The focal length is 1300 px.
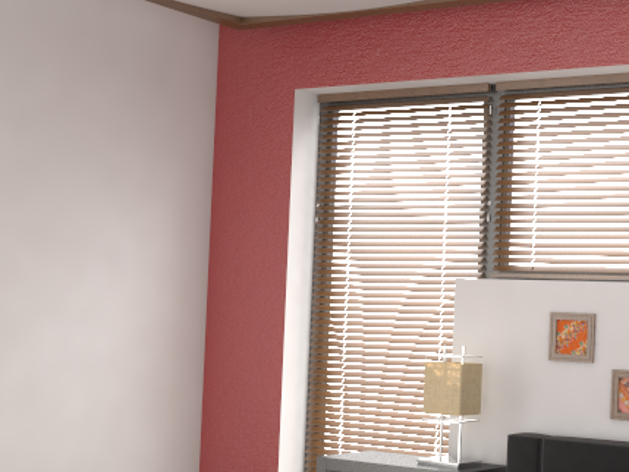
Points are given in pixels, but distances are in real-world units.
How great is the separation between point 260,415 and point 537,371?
157 centimetres

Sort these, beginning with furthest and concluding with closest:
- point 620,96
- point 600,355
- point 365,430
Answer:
point 365,430, point 620,96, point 600,355

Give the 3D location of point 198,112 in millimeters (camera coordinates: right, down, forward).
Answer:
(-570, -612, 6533)

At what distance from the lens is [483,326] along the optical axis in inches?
217

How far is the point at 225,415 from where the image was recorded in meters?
6.45

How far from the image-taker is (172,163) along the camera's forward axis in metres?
6.38

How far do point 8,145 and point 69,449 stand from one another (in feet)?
4.49

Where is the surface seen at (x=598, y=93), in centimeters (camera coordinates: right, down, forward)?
(123, -62, 556)

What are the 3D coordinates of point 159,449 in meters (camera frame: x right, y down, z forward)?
(-0.75, 1.03, 6.30)

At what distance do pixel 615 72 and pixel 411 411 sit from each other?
1798 millimetres

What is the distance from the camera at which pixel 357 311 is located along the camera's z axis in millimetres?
6228

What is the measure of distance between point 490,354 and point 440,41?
1438 mm

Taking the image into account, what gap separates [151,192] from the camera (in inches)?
247

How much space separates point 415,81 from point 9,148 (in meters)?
1.81

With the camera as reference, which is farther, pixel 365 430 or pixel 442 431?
pixel 365 430

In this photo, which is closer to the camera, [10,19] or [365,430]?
[10,19]

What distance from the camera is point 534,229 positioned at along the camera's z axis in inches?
227

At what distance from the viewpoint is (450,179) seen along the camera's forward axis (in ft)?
19.9

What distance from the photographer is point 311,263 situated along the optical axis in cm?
645

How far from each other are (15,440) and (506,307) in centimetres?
216

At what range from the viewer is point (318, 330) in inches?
250

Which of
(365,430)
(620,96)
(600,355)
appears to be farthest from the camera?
(365,430)
